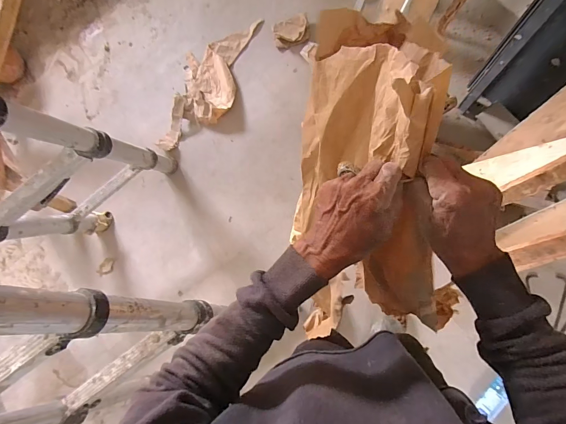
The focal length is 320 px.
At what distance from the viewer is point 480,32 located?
49.28 inches

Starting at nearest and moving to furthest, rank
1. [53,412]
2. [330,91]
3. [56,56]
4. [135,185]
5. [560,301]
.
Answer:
[330,91] < [53,412] < [560,301] < [135,185] < [56,56]

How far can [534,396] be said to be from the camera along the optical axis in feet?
0.958

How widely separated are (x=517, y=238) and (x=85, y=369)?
1623mm

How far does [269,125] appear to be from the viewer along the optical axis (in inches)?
52.88

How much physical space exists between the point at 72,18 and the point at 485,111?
192.3cm

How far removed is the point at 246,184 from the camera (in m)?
1.326

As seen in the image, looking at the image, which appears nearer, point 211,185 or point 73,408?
point 73,408

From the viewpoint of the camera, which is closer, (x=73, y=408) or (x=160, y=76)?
(x=73, y=408)

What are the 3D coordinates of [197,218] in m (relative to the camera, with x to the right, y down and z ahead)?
(-0.352, 0.027, 1.308)

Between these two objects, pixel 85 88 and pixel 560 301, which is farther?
pixel 85 88

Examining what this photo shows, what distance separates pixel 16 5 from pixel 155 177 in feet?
2.559

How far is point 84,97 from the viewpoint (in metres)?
1.451

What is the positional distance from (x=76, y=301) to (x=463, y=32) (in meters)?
1.551

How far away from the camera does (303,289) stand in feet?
1.090

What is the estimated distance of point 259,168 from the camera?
1.332 m

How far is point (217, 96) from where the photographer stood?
1.366 m

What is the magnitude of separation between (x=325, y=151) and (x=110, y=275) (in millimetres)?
1243

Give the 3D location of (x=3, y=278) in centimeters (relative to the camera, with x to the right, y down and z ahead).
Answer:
(-122.0, 29.0, 138.5)

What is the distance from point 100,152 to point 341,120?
70.1 cm

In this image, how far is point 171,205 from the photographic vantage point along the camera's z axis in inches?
53.29

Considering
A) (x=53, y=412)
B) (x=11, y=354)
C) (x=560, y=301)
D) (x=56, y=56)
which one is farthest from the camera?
(x=56, y=56)

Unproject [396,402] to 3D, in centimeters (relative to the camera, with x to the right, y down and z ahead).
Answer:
(11.4, 19.2, 32.0)
